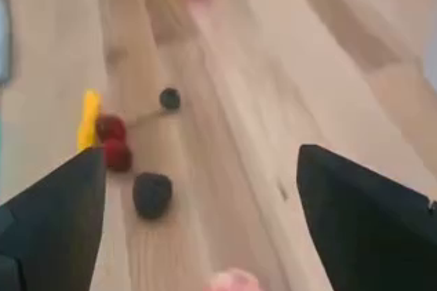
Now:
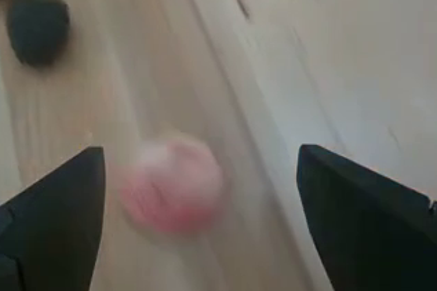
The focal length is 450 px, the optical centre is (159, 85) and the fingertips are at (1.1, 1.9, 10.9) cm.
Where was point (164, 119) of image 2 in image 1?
[229, 259]
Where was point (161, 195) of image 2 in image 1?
out of view
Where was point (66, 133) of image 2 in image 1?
[164, 266]
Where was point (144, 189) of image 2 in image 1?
out of view
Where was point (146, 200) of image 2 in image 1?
out of view
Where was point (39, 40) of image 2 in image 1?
[151, 203]
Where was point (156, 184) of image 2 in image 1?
out of view
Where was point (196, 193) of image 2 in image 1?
out of view
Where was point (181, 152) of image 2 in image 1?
[239, 279]
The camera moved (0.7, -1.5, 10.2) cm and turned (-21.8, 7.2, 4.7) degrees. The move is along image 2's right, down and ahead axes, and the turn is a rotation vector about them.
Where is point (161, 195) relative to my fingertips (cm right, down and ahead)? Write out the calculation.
Match in image 1: out of view, so can't triangulate
Depth ≈ 12.5 cm
Right of the camera = (x − centre x) × depth ÷ focal length = (161 − 159) × 12.5 ÷ 450 = 0.1 cm
Down from the camera = (y − centre y) × depth ÷ focal length = (195 − 85) × 12.5 ÷ 450 = 3.1 cm
From the fingertips = (right, down, depth) − fingertips = (0.1, 3.1, 12.5) − (1.1, 1.9, 10.9) = (-1.0, 1.2, 1.6) cm
Between the fingers? maybe
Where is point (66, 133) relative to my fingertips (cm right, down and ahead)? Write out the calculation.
Match in image 1: (164, 266)
Lens distortion: small
Without the rotation = (164, 266) rotated by (21.8, -7.2, -4.7) degrees = (115, 88)
Disparity in x = 115 − 66 = 49 px
Pixels from centre = 115 − 159 = -44 px
Depth = (focal length × move right − pixels from centre × move ahead) ÷ disparity = (450 × 0.7 − (-44) × 10.2) ÷ 49 = (315 − (-448.8)) ÷ 49 = 763.8 ÷ 49 = 15.6 cm
Right of the camera = (x − centre x) × depth ÷ focal length = (66 − 159) × 15.6 ÷ 450 = -3.2 cm
Down from the camera = (y − centre y) × depth ÷ focal length = (133 − 85) × 15.6 ÷ 450 = 1.7 cm
From the fingertips = (right, down, depth) − fingertips = (-3.2, 1.7, 15.6) − (1.1, 1.9, 10.9) = (-4.3, -0.2, 4.7) cm
Between the fingers? no
